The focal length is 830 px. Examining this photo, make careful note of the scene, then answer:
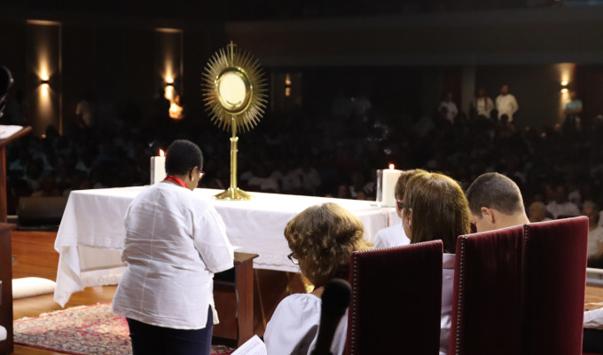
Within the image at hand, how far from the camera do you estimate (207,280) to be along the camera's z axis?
3.15 m

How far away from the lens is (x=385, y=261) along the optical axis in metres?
2.10

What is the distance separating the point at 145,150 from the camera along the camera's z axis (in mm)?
9680

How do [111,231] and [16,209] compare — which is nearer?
[111,231]

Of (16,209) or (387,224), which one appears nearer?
(387,224)

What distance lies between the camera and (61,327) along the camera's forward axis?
4695mm

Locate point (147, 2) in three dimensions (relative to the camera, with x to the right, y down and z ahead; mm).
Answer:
(-1863, -2121, 10055)

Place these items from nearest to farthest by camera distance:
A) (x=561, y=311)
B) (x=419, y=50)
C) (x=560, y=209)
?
(x=561, y=311)
(x=560, y=209)
(x=419, y=50)

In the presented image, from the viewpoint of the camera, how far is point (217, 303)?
4.27 metres

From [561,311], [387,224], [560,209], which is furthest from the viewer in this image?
[560,209]

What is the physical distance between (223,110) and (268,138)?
5282 mm

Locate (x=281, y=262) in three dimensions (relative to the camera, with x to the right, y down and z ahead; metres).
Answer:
(-0.09, 0.40, 3.92)

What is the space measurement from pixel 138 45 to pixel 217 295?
6.56 m

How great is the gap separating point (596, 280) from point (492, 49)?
9.66 feet

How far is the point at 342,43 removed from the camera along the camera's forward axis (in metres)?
9.50

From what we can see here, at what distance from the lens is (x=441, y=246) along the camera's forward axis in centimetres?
225

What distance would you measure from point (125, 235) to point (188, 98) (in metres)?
7.31

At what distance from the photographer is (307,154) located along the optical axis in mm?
9539

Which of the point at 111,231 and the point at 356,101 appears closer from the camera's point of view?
the point at 111,231

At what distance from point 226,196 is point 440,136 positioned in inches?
184

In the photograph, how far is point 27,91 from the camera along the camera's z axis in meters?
9.62

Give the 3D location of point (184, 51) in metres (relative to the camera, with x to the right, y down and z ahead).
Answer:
(-1.44, -1.55, 10.24)

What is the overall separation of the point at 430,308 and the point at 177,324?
1132 mm
